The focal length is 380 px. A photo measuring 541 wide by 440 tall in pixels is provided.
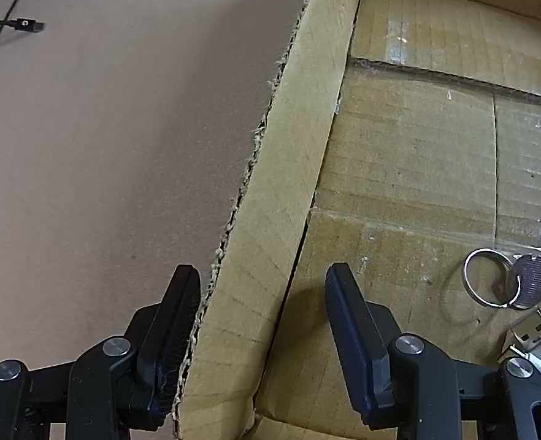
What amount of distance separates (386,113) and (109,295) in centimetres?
14.3

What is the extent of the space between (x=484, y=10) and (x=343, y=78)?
0.374ft

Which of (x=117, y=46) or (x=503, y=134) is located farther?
(x=117, y=46)

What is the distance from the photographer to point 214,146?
0.545 feet

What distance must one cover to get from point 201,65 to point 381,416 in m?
0.180

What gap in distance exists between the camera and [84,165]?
17.1 cm

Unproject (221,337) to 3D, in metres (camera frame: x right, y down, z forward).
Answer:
(-0.011, 0.027, 0.084)

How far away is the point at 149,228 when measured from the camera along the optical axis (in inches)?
6.10

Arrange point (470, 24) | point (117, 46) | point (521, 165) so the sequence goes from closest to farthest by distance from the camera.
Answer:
point (521, 165) < point (470, 24) < point (117, 46)

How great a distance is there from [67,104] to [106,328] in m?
0.131

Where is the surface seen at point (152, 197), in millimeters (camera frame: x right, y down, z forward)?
(-52, -9, 160)

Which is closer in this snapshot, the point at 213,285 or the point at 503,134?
the point at 213,285

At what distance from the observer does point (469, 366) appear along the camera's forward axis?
3.02 inches

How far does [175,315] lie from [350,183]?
88mm

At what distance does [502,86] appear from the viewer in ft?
0.511

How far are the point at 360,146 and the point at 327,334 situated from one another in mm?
77

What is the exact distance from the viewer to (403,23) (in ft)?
0.578

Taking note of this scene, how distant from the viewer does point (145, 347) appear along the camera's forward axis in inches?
3.13

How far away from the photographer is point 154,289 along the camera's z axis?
0.477 ft

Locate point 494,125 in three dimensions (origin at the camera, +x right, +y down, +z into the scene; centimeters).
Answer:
(10.5, -4.1, 15.0)

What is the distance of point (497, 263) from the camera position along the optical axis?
0.128m

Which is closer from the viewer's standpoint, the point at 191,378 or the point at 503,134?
the point at 191,378

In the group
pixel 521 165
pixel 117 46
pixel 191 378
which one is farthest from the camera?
pixel 117 46
